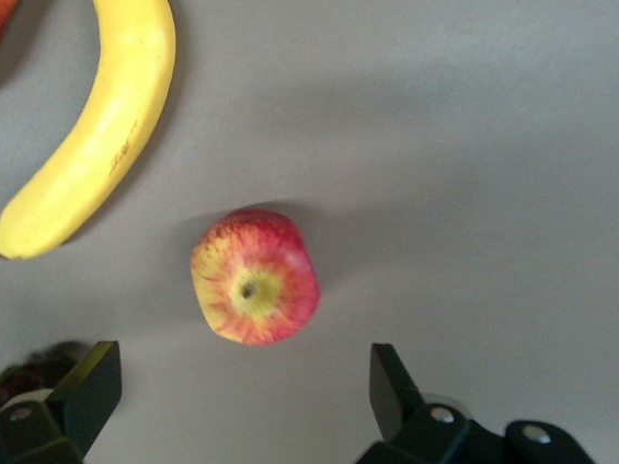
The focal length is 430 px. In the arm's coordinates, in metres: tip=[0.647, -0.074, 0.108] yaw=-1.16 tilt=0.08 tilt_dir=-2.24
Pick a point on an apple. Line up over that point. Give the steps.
Apple: at (254, 278)
Spot straight below the gripper: (247, 311)
Error right in the image ≈ 0.004 m
Error up in the image ≈ 0.017 m
Image right, in the arm's axes = (cos(yaw), sin(yaw)) = (cos(-1.16), sin(-1.16)) = (0.399, -0.917)
Image up, in the arm's axes = (-sin(yaw), cos(yaw)) = (0.917, 0.399)
Move = error right × image right + error up × image up = 0.004 × (0.399, -0.917) + 0.017 × (0.917, 0.399) = (0.017, 0.003) m
New position = tip + move = (0.647, -0.074) + (0.017, 0.003) = (0.664, -0.071) m
Distance to move = √(0.017² + 0.003²) = 0.017 m
Lined up before the move (within 0.02 m)? 0.017 < 0.02, so yes
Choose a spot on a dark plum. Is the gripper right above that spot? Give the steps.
Dark plum: at (18, 379)
Spot straight below the gripper: (247, 311)
Error right in the image ≈ -0.136 m
Error up in the image ≈ -0.050 m
Image right, in the arm's axes = (cos(yaw), sin(yaw)) = (cos(-1.16), sin(-1.16)) = (0.399, -0.917)
Image up, in the arm's axes = (-sin(yaw), cos(yaw)) = (0.917, 0.399)
Move = error right × image right + error up × image up = -0.136 × (0.399, -0.917) + (-0.050) × (0.917, 0.399) = (-0.100, 0.105) m
New position = tip + move = (0.647, -0.074) + (-0.100, 0.105) = (0.547, 0.031) m
Distance to move = √((-0.100)² + 0.105²) = 0.145 m
Lined up (within 0.02 m)? 0.145 ≥ 0.02, so no
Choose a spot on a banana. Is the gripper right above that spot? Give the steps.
Banana: at (99, 124)
Spot straight below the gripper: (247, 311)
Error right in the image ≈ -0.074 m
Error up in the image ≈ 0.096 m
Image right, in the arm's axes = (cos(yaw), sin(yaw)) = (cos(-1.16), sin(-1.16)) = (0.399, -0.917)
Image up, in the arm's axes = (-sin(yaw), cos(yaw)) = (0.917, 0.399)
Move = error right × image right + error up × image up = -0.074 × (0.399, -0.917) + 0.096 × (0.917, 0.399) = (0.059, 0.106) m
New position = tip + move = (0.647, -0.074) + (0.059, 0.106) = (0.706, 0.032) m
Distance to move = √(0.059² + 0.106²) = 0.121 m
Lined up (within 0.02 m)? 0.121 ≥ 0.02, so no
